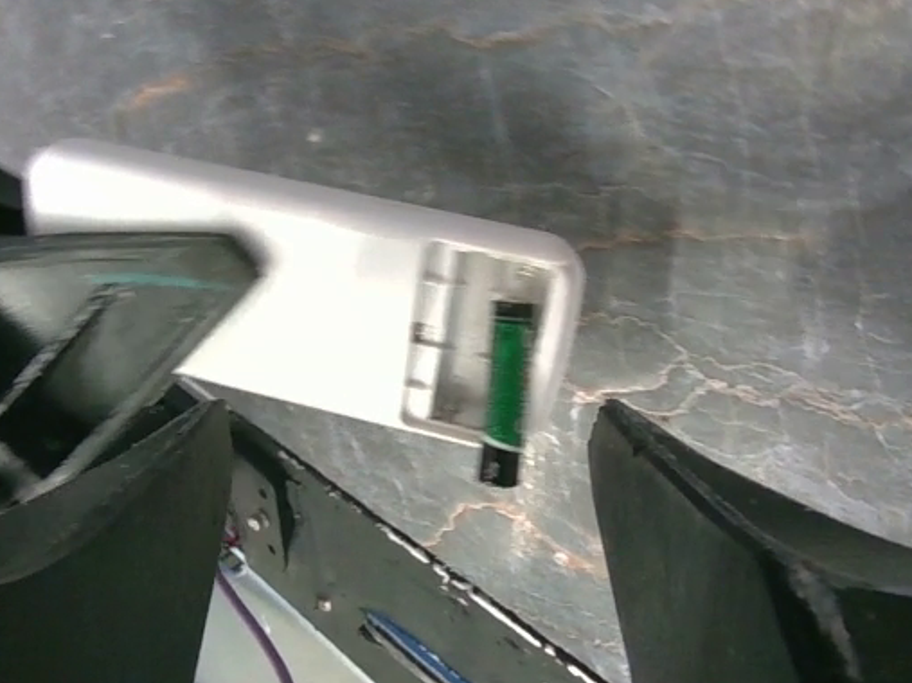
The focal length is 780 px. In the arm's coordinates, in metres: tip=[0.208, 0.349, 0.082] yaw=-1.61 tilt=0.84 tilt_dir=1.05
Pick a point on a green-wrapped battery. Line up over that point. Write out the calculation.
Green-wrapped battery: at (509, 311)
Spot straight below the gripper: (527, 345)
Error right in the image: about -0.004 m
Error up in the image: about 0.007 m
Image right, in the arm's axes = (cos(yaw), sin(yaw)) = (cos(-1.61), sin(-1.61)) = (-0.039, -0.999)
Image up, in the arm's axes = (-sin(yaw), cos(yaw)) = (0.999, -0.039)
Move = error right * image right + error up * image up = -0.004 * (-0.039, -0.999) + 0.007 * (0.999, -0.039) = (0.007, 0.004) m
New position = tip + move = (0.208, 0.349) + (0.007, 0.004) = (0.215, 0.353) m
Length of the move = sqrt(0.007^2 + 0.004^2) = 0.008 m
Already lined up (within 0.02 m)? 0.008 < 0.02, so yes
